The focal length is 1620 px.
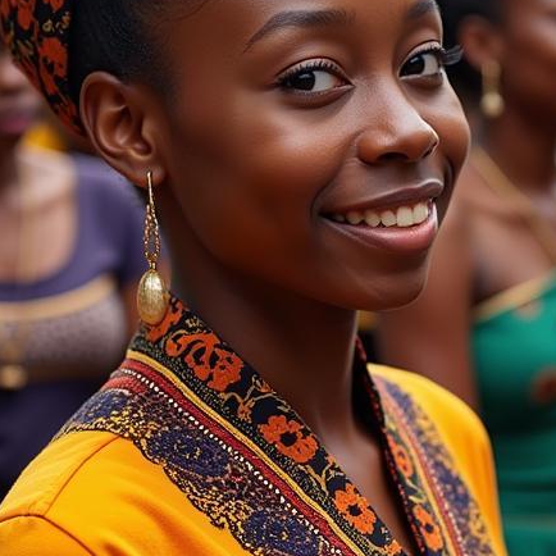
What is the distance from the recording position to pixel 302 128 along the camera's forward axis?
5.31 feet

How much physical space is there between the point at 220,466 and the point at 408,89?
44 centimetres

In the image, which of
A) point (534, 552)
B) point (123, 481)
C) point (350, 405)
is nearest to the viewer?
point (123, 481)

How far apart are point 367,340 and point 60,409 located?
0.78m

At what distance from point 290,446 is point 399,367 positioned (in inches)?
65.7

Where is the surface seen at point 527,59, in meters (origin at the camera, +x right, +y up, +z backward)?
(0.59, 0.52, -3.81)

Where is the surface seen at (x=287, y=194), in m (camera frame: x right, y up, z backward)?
(0.01, 0.08, -1.62)

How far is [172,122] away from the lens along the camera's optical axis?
168cm

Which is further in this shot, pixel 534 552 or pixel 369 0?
pixel 534 552

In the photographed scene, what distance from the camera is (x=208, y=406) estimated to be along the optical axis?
5.64ft

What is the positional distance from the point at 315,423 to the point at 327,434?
0.03m

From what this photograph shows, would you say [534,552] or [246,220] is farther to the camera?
[534,552]

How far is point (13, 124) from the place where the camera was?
3685mm

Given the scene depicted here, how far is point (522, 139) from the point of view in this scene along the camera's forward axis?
3.82 metres

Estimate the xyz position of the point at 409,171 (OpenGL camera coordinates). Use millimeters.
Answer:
(135, 110, -1657)

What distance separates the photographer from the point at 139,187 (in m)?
1.77

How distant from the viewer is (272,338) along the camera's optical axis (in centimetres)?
179

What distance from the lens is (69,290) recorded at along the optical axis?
363cm

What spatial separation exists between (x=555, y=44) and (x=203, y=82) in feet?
7.50

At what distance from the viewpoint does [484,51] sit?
3.86 metres

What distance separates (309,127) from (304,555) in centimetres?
44

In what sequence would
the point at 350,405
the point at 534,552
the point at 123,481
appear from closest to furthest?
the point at 123,481
the point at 350,405
the point at 534,552

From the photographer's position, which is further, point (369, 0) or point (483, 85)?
point (483, 85)
